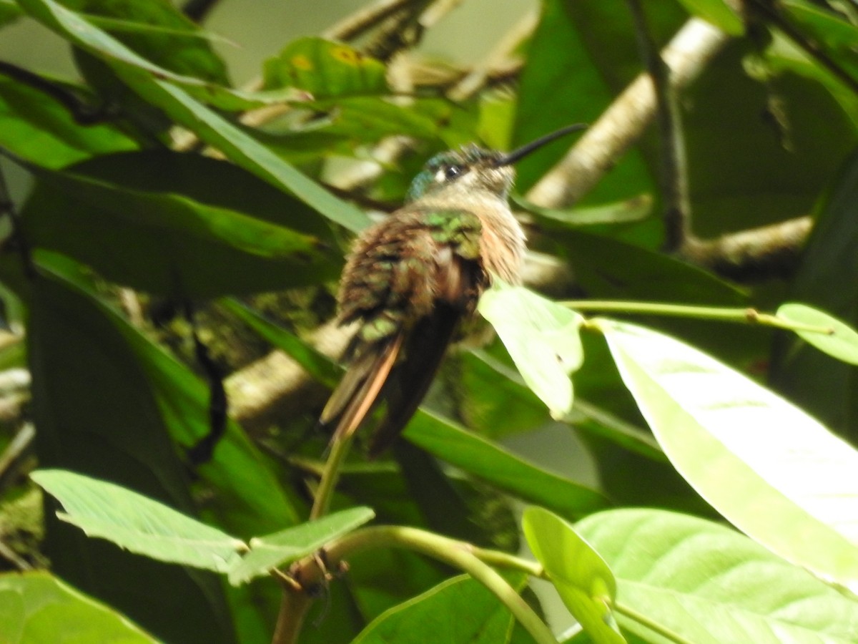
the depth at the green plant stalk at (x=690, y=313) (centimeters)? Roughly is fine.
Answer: 30 cm.
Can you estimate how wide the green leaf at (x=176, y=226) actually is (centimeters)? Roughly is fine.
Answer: It's about 4 cm across.
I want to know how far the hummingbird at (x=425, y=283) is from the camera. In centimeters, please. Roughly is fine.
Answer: Maybe 37 cm.
